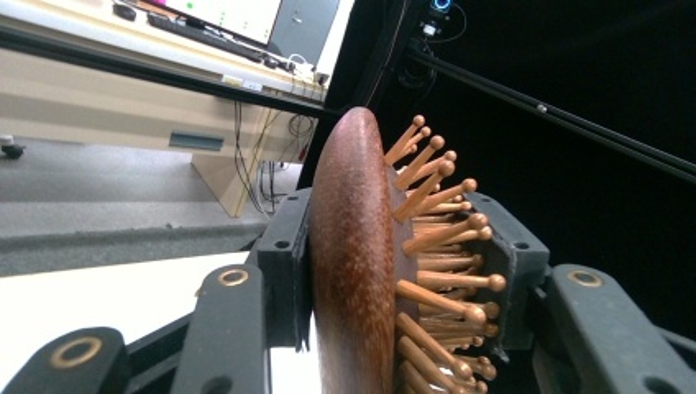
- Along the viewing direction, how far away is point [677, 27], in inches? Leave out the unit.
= 34.6
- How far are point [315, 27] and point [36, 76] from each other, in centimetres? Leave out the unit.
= 401.2
